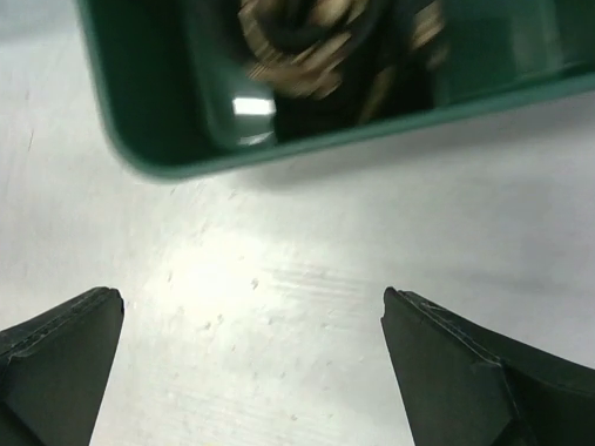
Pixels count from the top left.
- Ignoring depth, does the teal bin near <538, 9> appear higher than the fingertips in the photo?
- Yes.
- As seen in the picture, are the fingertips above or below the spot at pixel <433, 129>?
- In the picture, the fingertips are below the spot at pixel <433, 129>.
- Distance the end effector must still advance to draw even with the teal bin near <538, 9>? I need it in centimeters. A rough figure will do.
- 12 cm along the approach axis.
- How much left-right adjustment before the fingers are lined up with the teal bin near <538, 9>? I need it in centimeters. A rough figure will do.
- For the teal bin near <538, 9>: 13 cm right.
